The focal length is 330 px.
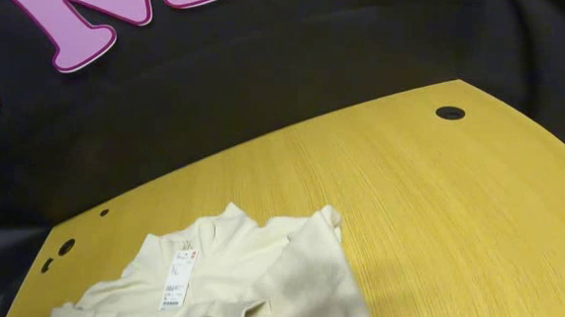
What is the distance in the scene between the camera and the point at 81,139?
1.531ft

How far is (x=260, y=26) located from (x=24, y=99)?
15.52 inches

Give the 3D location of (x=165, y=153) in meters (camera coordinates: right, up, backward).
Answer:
(-0.212, 0.016, -0.561)

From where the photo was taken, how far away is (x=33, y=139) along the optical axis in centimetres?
41.9

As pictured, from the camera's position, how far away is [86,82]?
413 mm

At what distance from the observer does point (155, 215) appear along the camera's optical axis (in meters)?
0.554

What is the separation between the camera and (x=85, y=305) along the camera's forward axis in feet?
1.176

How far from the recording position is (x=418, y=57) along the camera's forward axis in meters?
0.634

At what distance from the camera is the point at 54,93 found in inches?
15.55

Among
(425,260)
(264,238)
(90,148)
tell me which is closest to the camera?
(425,260)

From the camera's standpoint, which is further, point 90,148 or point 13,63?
point 90,148

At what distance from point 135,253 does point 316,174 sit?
34.1 centimetres

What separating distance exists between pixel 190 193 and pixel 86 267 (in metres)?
0.262

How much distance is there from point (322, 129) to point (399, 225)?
0.308 meters

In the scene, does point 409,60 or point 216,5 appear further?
point 409,60

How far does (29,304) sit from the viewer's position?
1.380 ft

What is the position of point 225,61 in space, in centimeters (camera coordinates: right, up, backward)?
(-8.0, 18.3, -49.5)

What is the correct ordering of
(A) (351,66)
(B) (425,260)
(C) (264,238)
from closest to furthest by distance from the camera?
(B) (425,260), (C) (264,238), (A) (351,66)

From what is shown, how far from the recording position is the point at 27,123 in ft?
1.299

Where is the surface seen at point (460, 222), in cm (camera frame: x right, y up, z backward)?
(22.1, -6.6, -33.6)

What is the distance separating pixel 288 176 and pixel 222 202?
0.123m

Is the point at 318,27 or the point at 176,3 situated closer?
the point at 176,3

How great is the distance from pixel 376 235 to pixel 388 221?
0.094 feet
